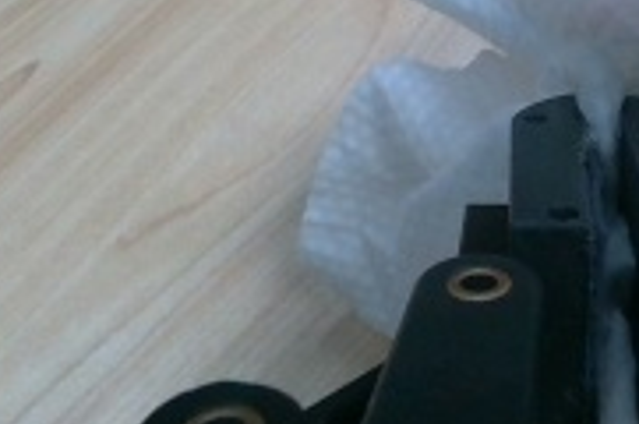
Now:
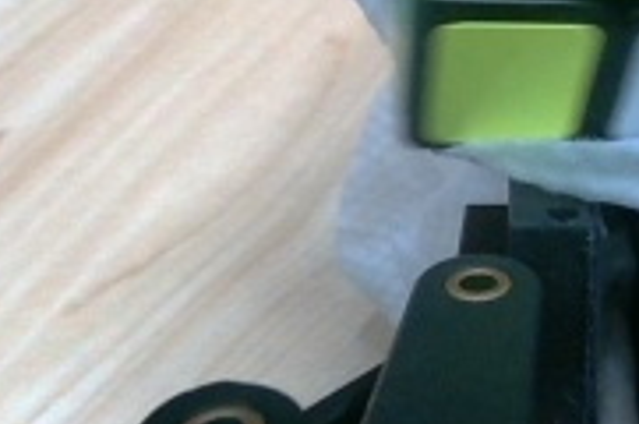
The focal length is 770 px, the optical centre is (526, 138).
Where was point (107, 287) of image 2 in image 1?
[159, 225]
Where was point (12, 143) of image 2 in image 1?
[48, 74]
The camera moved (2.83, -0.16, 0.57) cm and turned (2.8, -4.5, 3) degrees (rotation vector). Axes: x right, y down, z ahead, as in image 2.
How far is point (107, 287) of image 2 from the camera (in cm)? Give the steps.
Match in image 1: (159, 225)
Lens distortion: small
With the camera's turn undone = (159, 225) rotated by (-2.8, 4.5, -3) degrees = (234, 277)
Parallax in x = 234 - 107 = 127 px
Pixels from centre = 234 - 526 = -292 px
Depth = (focal length × move right - pixels from centre × move ahead) / parallax = (770 × 2.83 - (-292) × 0.57) / 127 = (2179.1 - (-166.44)) / 127 = 2345.54 / 127 = 18.5 cm
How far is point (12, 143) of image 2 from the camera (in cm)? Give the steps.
Match in image 1: (48, 74)
Lens distortion: small
With the camera's turn undone = (48, 74) rotated by (-2.8, 4.5, -3) degrees = (127, 136)
Parallax in x = 127 - 12 = 115 px
Pixels from centre = 127 - 526 = -399 px
Depth = (focal length × move right - pixels from centre × move ahead) / parallax = (770 × 2.83 - (-399) × 0.57) / 115 = (2179.1 - (-227.43)) / 115 = 2406.53 / 115 = 20.9 cm
